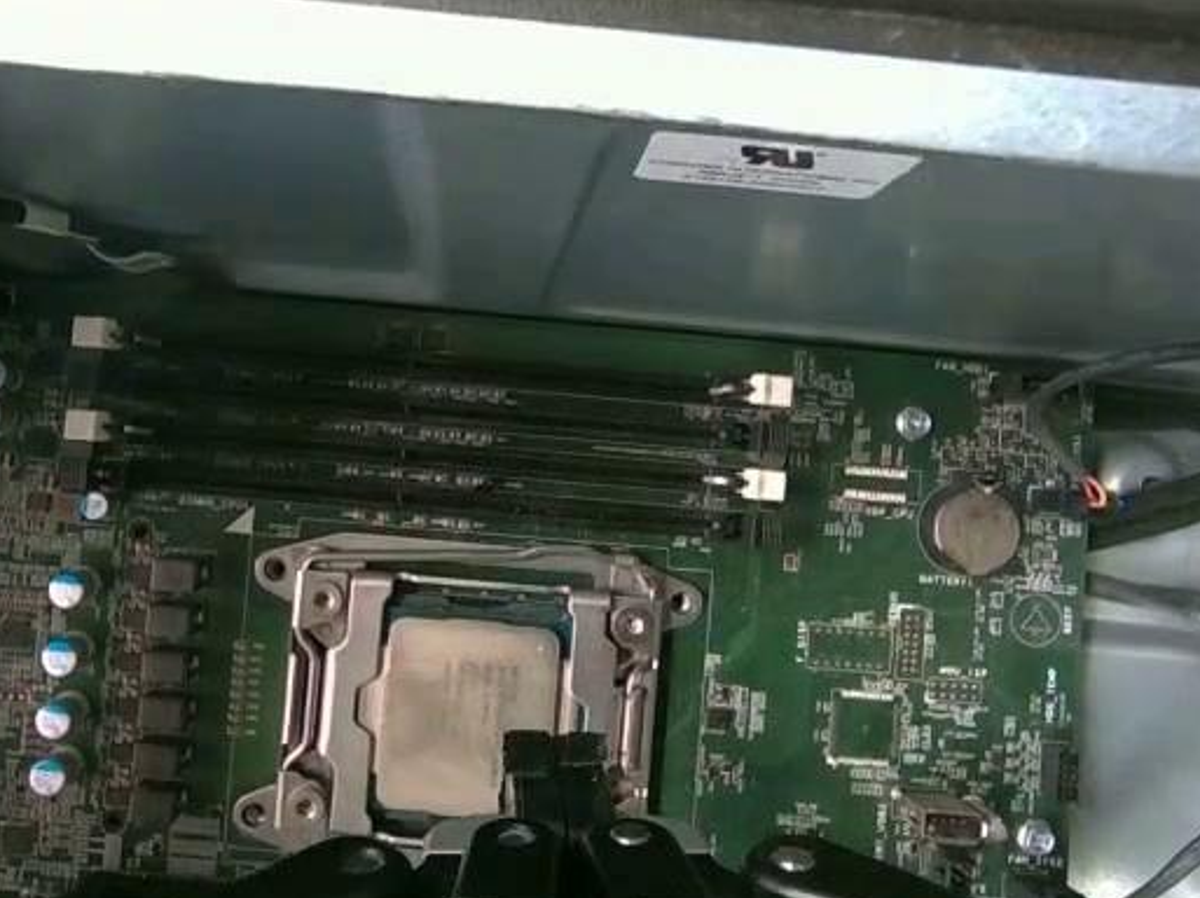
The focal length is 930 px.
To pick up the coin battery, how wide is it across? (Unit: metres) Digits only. 0.022
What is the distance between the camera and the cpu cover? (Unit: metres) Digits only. 0.213
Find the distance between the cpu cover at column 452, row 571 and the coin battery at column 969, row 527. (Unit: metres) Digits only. 0.119
